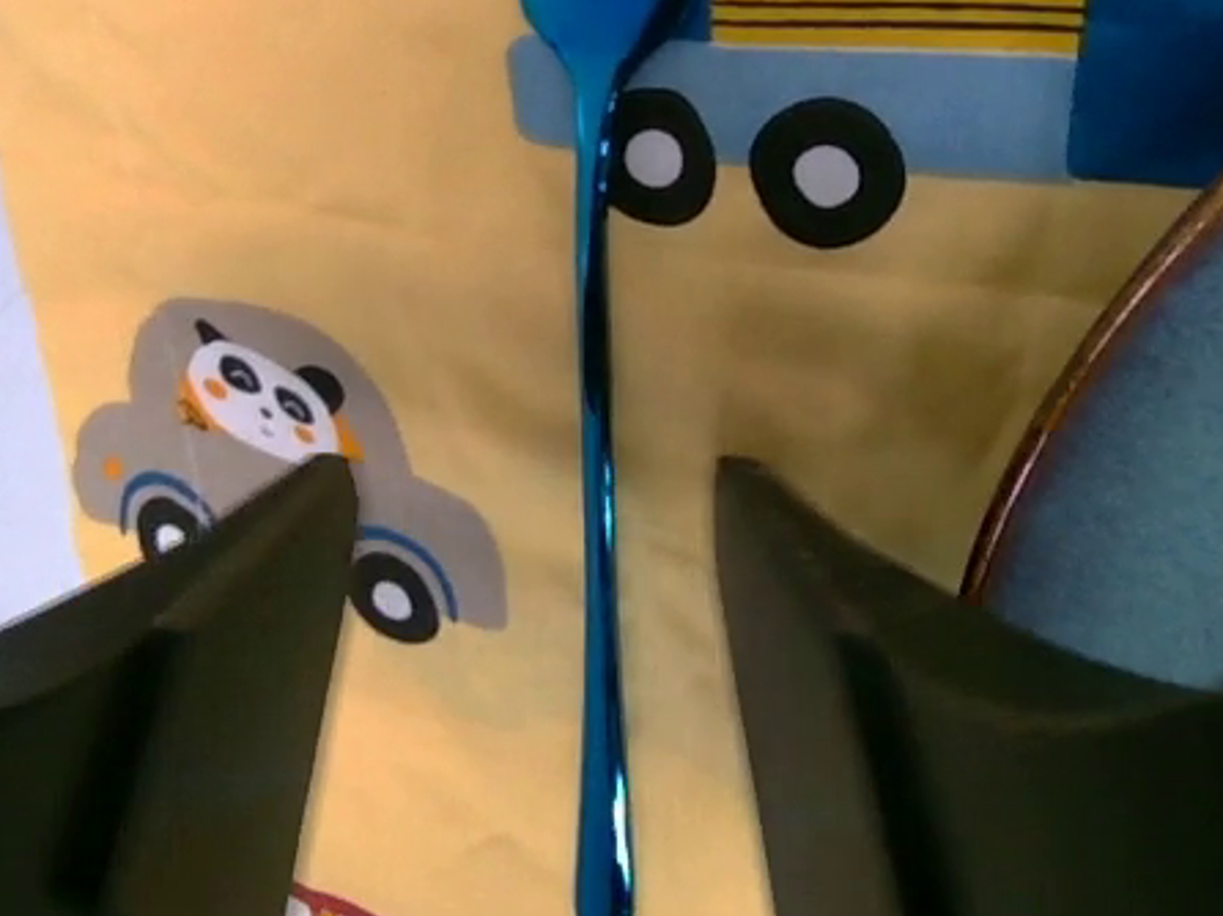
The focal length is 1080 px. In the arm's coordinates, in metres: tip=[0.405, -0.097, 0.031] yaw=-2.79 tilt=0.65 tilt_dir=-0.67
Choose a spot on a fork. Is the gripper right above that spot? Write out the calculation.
Fork: pixel (599, 508)
Where the gripper would land: (554, 447)
Gap right in the image ~ 0.007 m
Gap up in the image ~ -0.008 m
Image right, in the arm's axes = (cos(yaw), sin(yaw)) = (cos(-2.79), sin(-2.79)) = (-0.939, -0.344)
Image up, in the arm's axes = (-sin(yaw), cos(yaw)) = (0.344, -0.939)
Move = gap right * image right + gap up * image up = 0.007 * (-0.939, -0.344) + (-0.008) * (0.344, -0.939) = (-0.009, 0.005) m
Goal = tip + move = (0.405, -0.097) + (-0.009, 0.005) = (0.396, -0.092) m
Length of the move = sqrt((-0.009)**2 + 0.005**2) = 0.010 m
Lined up (within 0.02 m)? 0.010 < 0.02, so yes
